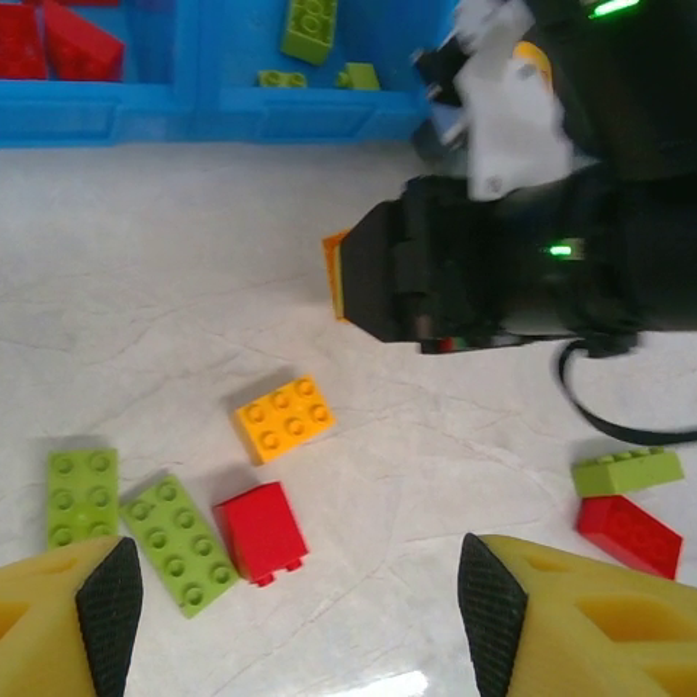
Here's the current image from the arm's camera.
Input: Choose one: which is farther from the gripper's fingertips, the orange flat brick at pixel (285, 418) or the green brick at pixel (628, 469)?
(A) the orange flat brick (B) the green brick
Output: (B)
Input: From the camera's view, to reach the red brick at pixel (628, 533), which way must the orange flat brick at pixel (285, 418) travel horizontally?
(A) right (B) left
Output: (A)
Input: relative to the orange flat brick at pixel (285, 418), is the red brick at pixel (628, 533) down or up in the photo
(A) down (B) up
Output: (A)
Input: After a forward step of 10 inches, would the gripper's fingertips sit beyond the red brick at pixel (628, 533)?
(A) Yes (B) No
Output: (A)
